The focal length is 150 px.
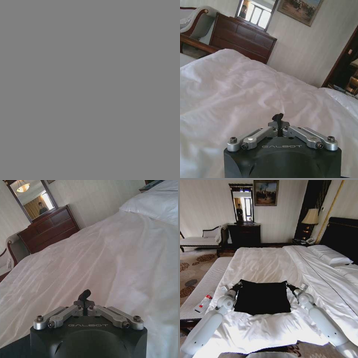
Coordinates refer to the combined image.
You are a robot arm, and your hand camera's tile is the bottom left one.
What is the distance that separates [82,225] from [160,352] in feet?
10.586

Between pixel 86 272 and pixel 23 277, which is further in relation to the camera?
pixel 23 277

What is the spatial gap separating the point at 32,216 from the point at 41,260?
2.432m

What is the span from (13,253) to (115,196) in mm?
2377

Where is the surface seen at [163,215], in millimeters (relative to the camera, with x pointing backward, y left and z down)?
(-698, -341, -245)

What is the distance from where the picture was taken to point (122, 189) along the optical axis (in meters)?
3.030

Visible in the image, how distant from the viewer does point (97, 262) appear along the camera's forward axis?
0.611m

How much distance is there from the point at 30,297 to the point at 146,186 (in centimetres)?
191.5

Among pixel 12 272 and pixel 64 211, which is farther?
pixel 64 211

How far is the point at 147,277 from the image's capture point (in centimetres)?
41.3

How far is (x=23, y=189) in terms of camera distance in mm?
2823

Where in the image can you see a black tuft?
(86,293)

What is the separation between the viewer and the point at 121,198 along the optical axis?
3097mm

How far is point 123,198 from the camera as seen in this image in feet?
10.182

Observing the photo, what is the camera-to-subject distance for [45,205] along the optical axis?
2999 millimetres

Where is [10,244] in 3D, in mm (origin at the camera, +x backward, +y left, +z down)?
(-2598, 1477, -464)

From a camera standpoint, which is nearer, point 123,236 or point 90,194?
point 123,236

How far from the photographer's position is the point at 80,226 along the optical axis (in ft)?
10.724
